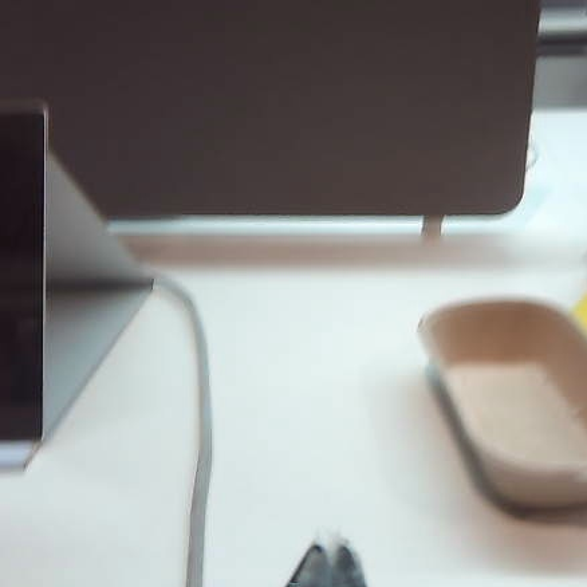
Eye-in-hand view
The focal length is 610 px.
**Looking at the image, is the beige tray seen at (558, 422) situated on the gripper's left or right?**
right

**What's the depth to the beige tray? (Unit: millimetres) A rough figure will do. Just the number.**
398

